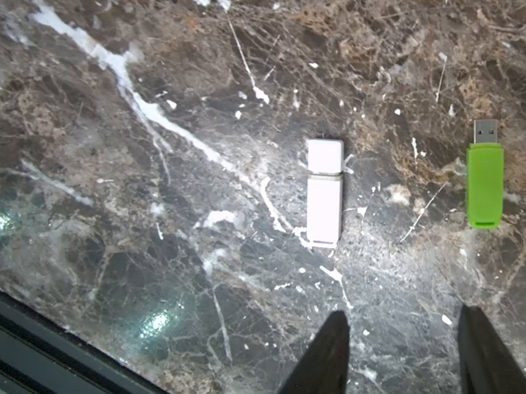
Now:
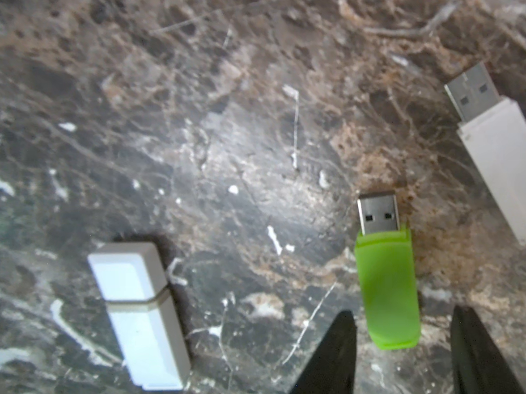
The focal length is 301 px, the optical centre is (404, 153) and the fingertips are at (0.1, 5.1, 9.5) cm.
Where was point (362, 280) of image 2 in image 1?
[470, 173]
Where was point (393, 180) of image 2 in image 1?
[493, 114]
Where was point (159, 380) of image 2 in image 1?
[325, 237]
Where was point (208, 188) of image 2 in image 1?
[383, 109]
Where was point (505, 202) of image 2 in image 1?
out of view
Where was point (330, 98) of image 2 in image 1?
[464, 62]
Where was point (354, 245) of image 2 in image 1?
[463, 156]
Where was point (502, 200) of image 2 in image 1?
out of view
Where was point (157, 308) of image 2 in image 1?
[339, 181]
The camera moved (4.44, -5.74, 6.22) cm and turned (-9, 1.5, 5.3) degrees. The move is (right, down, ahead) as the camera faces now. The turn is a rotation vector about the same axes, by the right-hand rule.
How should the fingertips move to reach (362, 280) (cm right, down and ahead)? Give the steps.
Match in image 1: (470, 173)
Lens distortion: small
With the camera's turn undone = (470, 173) rotated by (9, -1.5, -5.3) degrees = (461, 120)
Shift in y = 120 - 280 = -160 px
Pixels from centre = 120 - 153 = -33 px
Depth = (focal length * move down - pixels from centre * move ahead) / shift = (301 * (-5.74) - (-33) * 6.22) / (-160) = (-1727.74 - (-205.26)) / (-160) = -1522.48 / (-160) = 9.5 cm
Right of the camera: about -1.3 cm
Down from the camera: about 3.8 cm
Offset = (right, down, depth) - fingertips = (-1.3, 3.8, 9.5) - (0.1, 5.1, 9.5) = (-1.4, -1.3, 0.0) cm
Between the fingers? maybe
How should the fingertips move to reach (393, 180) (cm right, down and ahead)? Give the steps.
Match in image 1: (493, 114)
Lens distortion: small
With the camera's turn undone = (493, 114) rotated by (9, -1.5, -5.3) degrees = (481, 57)
Shift in y = 57 - 180 = -123 px
Pixels from centre = 57 - 153 = -96 px
Depth = (focal length * move down - pixels from centre * move ahead) / shift = (301 * (-5.74) - (-96) * 6.22) / (-123) = (-1727.74 - (-597.12)) / (-123) = -1130.62 / (-123) = 9.2 cm
Right of the camera = (x - centre x) * depth / focal length = (393 - 404) * 9.2 / 301 = -0.3 cm
Down from the camera = (y - centre y) * depth / focal length = (180 - 153) * 9.2 / 301 = 0.8 cm
Offset = (right, down, depth) - fingertips = (-0.3, 0.8, 9.2) - (0.1, 5.1, 9.5) = (-0.4, -4.3, -0.3) cm
Between the fingers? no
